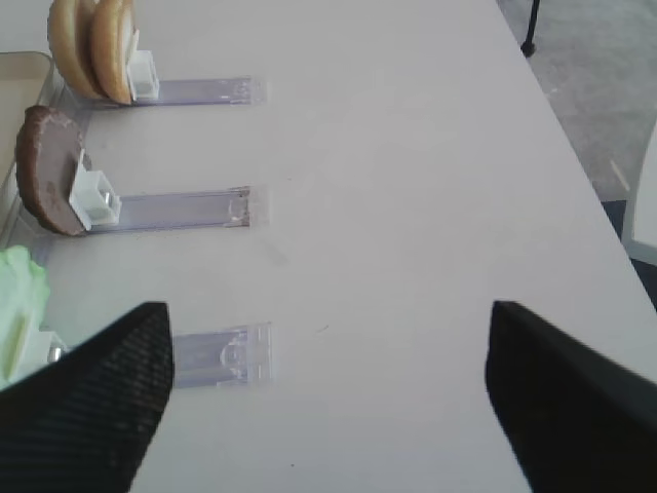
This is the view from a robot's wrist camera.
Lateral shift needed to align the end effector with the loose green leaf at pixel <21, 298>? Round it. left by 17 centimetres
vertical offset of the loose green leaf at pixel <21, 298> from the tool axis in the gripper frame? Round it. down by 7 centimetres
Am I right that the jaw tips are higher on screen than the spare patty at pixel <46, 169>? no
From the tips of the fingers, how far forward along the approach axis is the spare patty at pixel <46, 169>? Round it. 21 centimetres
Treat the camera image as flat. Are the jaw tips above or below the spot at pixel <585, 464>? above
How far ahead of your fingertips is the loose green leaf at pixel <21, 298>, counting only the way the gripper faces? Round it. 14 centimetres
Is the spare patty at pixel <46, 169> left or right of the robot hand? left
